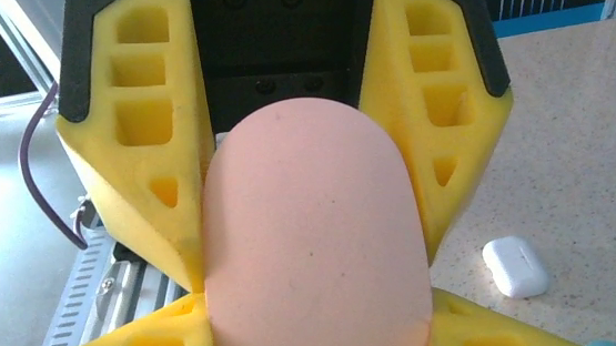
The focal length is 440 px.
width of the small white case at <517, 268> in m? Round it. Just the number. 0.04
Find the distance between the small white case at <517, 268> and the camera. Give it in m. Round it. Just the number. 0.39
